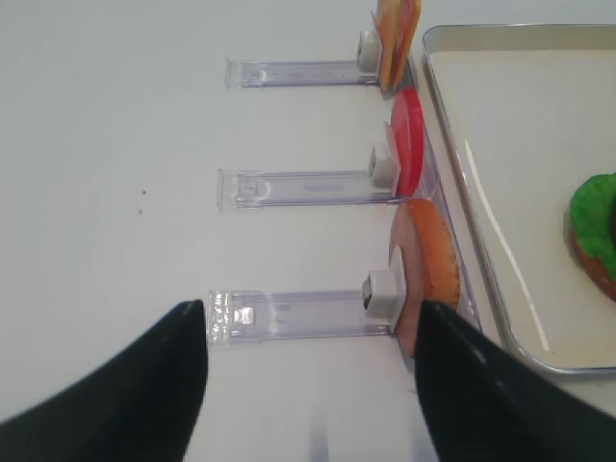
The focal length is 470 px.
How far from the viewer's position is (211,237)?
337 millimetres

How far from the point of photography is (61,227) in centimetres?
34.6

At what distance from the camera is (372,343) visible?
11.53 inches

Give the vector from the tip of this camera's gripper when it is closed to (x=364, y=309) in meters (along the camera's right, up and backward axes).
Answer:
(0.033, -0.033, -0.166)

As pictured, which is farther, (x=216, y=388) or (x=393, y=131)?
(x=393, y=131)

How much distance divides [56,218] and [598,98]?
0.433 m

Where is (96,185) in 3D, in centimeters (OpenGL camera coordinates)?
(-16.3, 1.8, -36.4)

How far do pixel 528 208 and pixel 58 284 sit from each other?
1.077ft

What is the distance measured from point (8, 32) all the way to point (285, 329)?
0.412 meters

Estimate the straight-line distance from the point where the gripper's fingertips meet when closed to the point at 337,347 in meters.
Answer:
0.182

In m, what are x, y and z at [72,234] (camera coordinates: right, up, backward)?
(-0.171, -0.018, -0.343)

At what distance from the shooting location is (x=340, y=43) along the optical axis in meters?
0.450

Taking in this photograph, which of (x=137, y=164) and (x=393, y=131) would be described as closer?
(x=393, y=131)

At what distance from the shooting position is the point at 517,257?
31.4 cm

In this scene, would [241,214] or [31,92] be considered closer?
[241,214]

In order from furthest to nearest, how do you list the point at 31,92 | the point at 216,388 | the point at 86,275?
the point at 31,92 > the point at 86,275 > the point at 216,388

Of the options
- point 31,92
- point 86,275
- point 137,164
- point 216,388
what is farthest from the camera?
point 31,92

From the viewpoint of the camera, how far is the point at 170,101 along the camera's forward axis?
1.345 ft

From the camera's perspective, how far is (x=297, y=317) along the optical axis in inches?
11.94

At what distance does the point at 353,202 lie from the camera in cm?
34.7

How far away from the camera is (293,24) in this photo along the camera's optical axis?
469mm

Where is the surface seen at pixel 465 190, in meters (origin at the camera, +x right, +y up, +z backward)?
(0.112, 0.014, -0.338)

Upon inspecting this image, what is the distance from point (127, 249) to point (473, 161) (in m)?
0.261

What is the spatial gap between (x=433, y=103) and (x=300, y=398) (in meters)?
0.253

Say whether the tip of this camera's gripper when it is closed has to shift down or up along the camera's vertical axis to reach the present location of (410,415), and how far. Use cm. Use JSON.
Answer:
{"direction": "down", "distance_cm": 8.9}

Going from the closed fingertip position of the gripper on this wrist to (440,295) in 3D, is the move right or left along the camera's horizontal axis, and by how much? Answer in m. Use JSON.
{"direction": "right", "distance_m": 0.062}

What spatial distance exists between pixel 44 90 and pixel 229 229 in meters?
0.229
